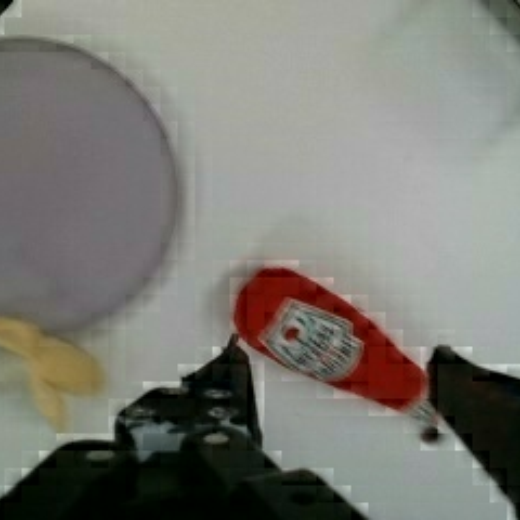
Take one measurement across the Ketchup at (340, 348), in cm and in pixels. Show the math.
True size ≈ 6.7 cm
Edge pixels: (324, 382), (359, 310)
Apparent size = √((359 − 324)² + (382 − 310)²) = 80 px
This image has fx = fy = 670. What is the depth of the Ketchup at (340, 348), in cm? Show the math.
Distance from the camera = focal length × true size / apparent size = 670 × 6.7 / 80 = 56.1 cm
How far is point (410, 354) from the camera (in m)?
0.575
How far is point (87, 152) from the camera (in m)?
0.546
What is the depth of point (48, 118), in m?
0.541
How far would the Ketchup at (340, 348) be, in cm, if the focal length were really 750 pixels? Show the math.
Distance from the camera = focal length × true size / apparent size = 750 × 6.7 / 80 = 62.8 cm
